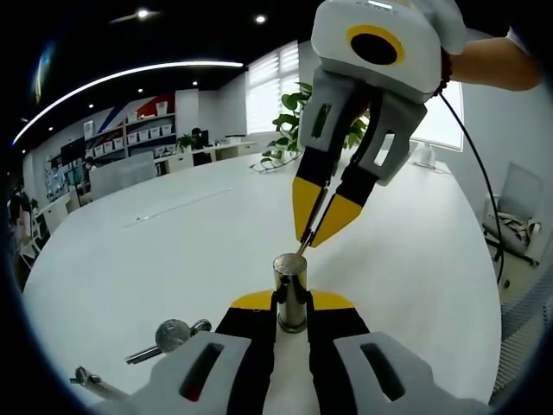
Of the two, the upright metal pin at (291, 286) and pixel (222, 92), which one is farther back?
Pixel (222, 92).
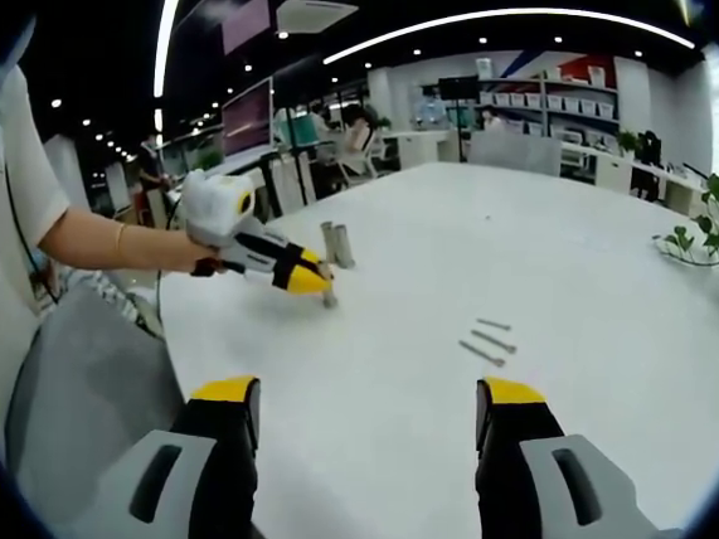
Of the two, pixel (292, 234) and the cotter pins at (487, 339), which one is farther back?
Pixel (292, 234).
